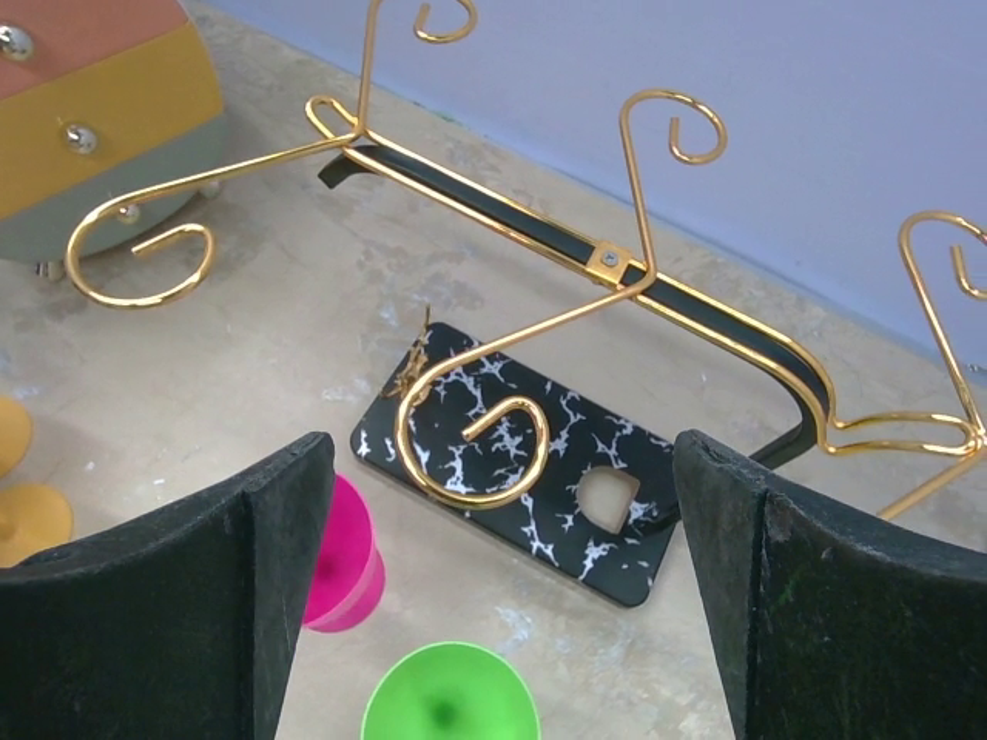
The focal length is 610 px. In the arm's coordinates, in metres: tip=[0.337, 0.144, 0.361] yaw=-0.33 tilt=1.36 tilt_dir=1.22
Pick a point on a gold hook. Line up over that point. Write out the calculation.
Gold hook: pixel (495, 500)
Going straight down, the gripper lands at: (479, 506)
Offset right in the picture: about 0.005 m
Offset up in the picture: about 0.003 m
Picture right, in the arm's axes = (cos(yaw), sin(yaw)) = (cos(-0.33), sin(-0.33)) = (0.946, -0.324)
Picture up, in the arm's axes = (-sin(yaw), cos(yaw)) = (0.324, 0.946)
Move = offset right * picture right + offset up * picture up = 0.005 * (0.946, -0.324) + 0.003 * (0.324, 0.946) = (0.006, 0.001) m
Goal = tip + move = (0.337, 0.144) + (0.006, 0.001) = (0.343, 0.145) m
Length of the move = sqrt(0.006^2 + 0.001^2) = 0.006 m
Lined up before moving (within 0.02 m)? 0.006 < 0.02, so yes
